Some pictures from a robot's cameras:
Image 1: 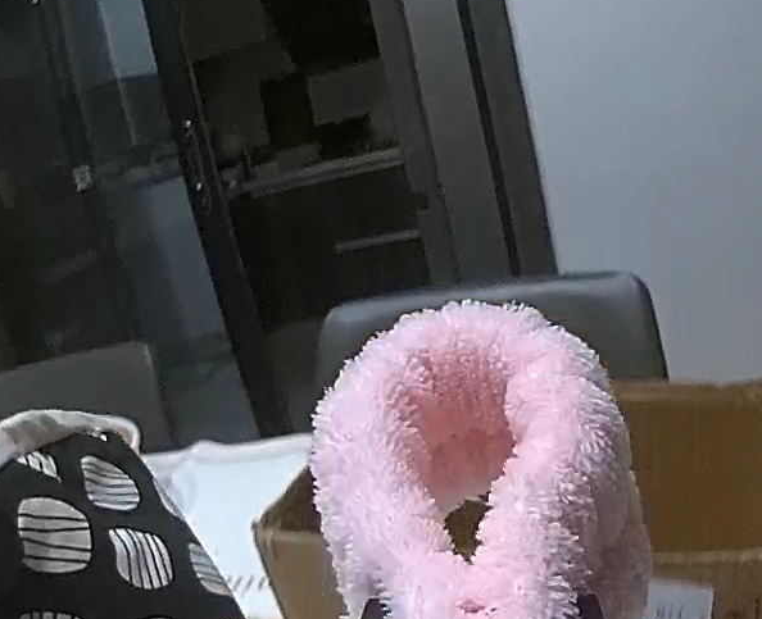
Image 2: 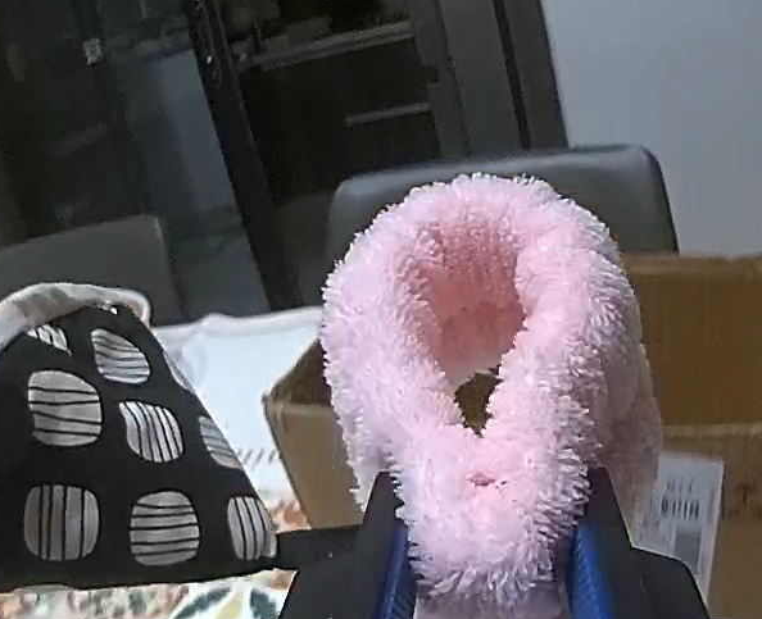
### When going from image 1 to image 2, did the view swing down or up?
down

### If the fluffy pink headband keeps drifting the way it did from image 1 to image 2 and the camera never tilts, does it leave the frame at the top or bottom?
top

